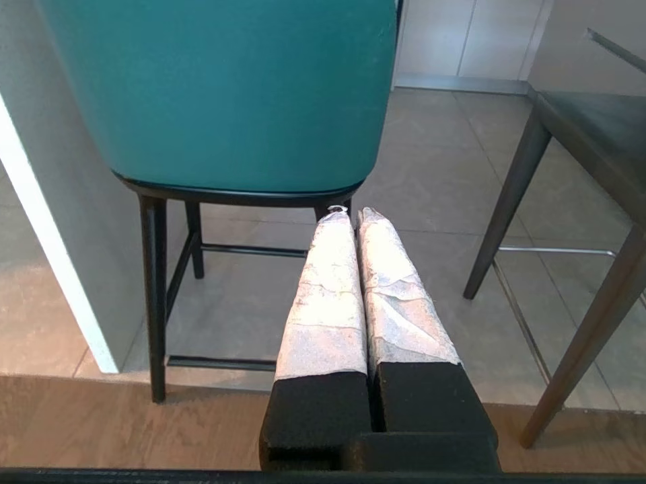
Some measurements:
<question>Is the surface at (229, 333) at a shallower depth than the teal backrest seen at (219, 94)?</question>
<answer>Nope</answer>
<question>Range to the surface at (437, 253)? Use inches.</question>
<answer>52.8</answer>
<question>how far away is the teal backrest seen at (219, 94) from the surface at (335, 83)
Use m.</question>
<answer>0.119</answer>
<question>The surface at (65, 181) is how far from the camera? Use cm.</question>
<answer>70.4</answer>
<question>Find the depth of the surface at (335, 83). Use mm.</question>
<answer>446</answer>
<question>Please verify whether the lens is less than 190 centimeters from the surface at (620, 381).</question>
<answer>Yep</answer>
